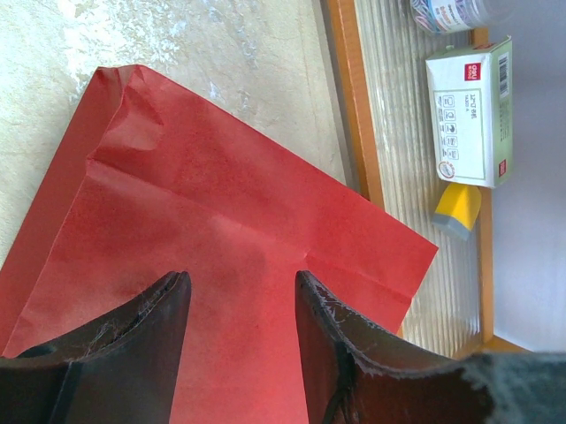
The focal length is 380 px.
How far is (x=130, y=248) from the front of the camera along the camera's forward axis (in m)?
0.15

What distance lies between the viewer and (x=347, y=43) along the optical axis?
266 mm

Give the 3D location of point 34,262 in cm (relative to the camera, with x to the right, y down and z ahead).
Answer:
(-10.0, 2.0, 14.6)

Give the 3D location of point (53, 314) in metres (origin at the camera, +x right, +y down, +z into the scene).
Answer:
(-0.091, 0.041, 0.144)

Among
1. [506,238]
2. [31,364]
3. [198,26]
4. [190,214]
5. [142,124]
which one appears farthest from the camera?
[506,238]

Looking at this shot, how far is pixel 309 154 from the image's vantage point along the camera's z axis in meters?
0.30

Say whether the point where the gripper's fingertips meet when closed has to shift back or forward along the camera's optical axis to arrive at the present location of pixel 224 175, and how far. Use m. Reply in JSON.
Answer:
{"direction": "forward", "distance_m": 0.021}

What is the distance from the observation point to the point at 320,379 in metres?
0.09

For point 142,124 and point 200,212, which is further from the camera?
point 200,212

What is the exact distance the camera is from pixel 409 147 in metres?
0.36

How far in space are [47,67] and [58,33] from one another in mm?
18

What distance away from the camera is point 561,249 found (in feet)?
1.36

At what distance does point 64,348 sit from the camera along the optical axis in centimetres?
7.0

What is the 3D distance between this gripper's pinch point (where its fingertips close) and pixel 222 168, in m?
0.05

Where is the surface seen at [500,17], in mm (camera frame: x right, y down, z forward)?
(155, -139, 280)

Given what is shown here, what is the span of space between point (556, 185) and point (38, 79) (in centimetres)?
44.3

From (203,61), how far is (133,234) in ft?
0.42

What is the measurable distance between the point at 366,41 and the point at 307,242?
0.18m

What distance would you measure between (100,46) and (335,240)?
0.17 m

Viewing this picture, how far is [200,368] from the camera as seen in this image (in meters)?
0.19

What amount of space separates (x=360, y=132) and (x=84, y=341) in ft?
0.83

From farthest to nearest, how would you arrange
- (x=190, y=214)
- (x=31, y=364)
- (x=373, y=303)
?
(x=373, y=303) → (x=190, y=214) → (x=31, y=364)

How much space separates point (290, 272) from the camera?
211 millimetres

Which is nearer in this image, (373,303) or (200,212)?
(200,212)

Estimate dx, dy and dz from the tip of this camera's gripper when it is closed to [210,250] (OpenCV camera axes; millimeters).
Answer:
(-18, -7, 31)

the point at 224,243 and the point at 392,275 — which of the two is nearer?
the point at 224,243

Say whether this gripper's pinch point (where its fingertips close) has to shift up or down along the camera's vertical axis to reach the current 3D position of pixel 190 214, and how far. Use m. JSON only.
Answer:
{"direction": "up", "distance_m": 0.024}
